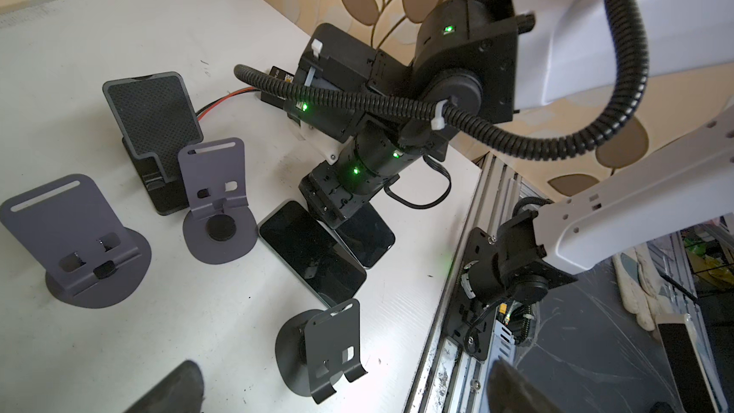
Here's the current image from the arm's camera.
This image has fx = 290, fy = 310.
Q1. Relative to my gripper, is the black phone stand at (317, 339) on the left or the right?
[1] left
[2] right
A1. [1] left

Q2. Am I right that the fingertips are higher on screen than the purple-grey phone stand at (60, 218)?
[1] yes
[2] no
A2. [2] no

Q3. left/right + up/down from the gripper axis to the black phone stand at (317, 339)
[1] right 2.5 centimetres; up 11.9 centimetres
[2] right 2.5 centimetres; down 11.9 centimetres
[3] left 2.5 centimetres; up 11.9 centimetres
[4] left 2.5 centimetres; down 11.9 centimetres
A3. [4] left 2.5 centimetres; down 11.9 centimetres

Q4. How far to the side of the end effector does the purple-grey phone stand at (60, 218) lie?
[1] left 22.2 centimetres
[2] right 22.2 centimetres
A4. [1] left 22.2 centimetres

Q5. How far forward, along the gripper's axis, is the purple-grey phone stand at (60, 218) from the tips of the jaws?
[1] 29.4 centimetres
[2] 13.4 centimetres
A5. [2] 13.4 centimetres

